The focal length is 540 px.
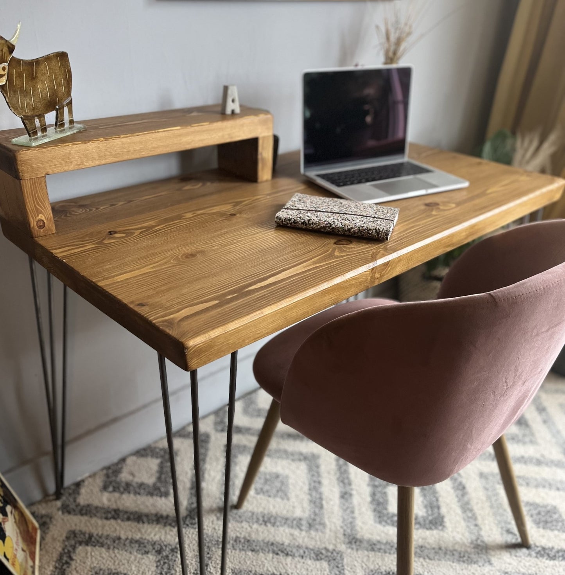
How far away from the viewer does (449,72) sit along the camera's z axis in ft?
6.00

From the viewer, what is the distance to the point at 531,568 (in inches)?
46.4

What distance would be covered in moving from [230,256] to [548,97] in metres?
1.53

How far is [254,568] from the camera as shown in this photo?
3.82 feet

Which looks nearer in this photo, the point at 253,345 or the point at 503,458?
the point at 503,458

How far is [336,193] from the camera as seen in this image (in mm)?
1149

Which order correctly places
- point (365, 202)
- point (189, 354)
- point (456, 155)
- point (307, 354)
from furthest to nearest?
1. point (456, 155)
2. point (365, 202)
3. point (307, 354)
4. point (189, 354)

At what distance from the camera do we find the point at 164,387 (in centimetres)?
81

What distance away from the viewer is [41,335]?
112 cm

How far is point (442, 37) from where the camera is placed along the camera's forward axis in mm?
1731

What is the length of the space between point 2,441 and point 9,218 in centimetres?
56

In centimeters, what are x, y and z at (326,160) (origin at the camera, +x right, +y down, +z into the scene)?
(10, -30, 128)

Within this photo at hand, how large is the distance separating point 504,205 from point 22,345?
108 cm

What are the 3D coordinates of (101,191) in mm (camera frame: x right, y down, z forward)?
(-385, -204, 1146)

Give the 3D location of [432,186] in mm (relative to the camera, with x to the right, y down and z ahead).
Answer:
(340, -230, 1224)

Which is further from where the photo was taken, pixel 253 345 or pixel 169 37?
pixel 253 345

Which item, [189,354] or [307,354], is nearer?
[189,354]

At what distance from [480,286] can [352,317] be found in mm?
489

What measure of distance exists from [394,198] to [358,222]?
23 centimetres

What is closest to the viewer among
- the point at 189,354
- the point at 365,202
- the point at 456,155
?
the point at 189,354

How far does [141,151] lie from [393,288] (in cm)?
133

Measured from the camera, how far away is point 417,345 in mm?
672

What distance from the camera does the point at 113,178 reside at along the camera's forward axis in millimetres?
1158
